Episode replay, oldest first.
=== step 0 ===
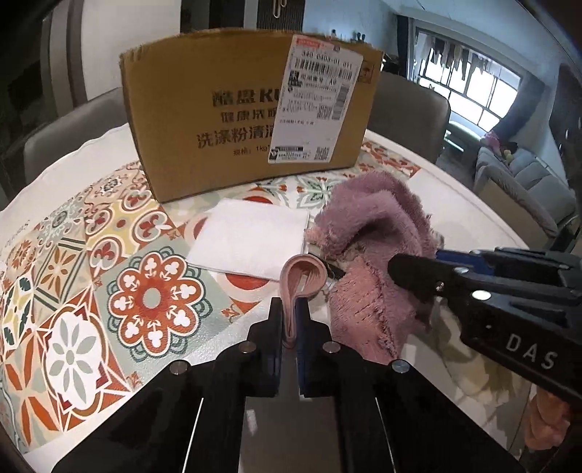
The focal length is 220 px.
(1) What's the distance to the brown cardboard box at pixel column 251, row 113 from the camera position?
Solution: Close to 15.6 centimeters.
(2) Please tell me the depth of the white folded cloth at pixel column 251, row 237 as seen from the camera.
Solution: It's roughly 16.6 centimeters from the lens.
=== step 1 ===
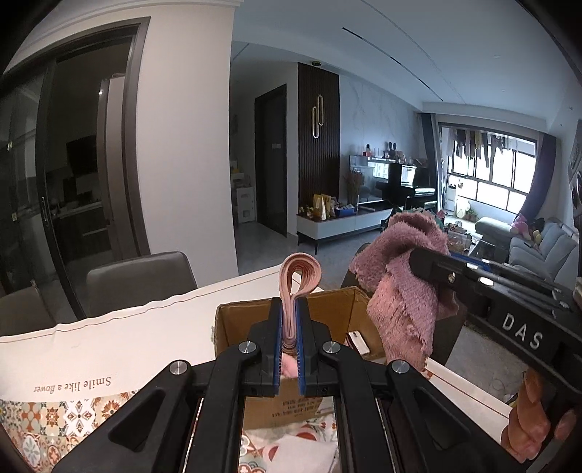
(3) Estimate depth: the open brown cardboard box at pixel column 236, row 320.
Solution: Maybe 32.7 centimeters.
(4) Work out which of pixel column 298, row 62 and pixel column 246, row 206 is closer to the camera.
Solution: Pixel column 298, row 62 is closer.
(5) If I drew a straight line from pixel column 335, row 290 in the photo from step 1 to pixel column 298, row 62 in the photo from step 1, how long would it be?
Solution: 277.1 centimeters
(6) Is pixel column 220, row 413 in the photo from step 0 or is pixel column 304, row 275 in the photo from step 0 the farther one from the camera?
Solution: Farther: pixel column 304, row 275 in the photo from step 0
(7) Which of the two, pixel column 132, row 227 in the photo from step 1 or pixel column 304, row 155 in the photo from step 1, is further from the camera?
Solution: Pixel column 304, row 155 in the photo from step 1 is the farther one.
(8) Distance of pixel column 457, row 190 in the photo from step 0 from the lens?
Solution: It's about 26.2 centimeters away.
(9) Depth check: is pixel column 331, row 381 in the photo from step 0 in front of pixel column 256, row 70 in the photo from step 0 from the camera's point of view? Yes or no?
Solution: yes
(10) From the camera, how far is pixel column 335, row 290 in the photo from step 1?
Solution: I'd estimate 35.0 centimeters.
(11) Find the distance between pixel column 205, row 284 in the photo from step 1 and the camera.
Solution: It's 148.4 centimeters away.
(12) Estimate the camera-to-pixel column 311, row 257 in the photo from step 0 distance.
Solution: Roughly 13.2 centimeters from the viewpoint.
